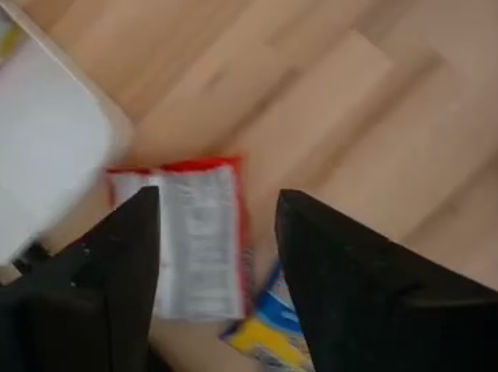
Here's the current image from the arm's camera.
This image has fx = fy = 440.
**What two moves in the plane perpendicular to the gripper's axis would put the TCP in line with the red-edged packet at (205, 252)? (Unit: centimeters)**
0.5 right, 13.5 down

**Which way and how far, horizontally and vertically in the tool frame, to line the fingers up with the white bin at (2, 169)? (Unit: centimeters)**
16.6 left, 10.0 down

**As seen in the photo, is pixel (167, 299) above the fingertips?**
no

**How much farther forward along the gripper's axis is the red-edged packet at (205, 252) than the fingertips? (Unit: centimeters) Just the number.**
17.3

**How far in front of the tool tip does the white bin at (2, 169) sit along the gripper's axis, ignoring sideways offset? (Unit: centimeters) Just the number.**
24.1

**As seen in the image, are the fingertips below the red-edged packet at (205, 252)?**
no

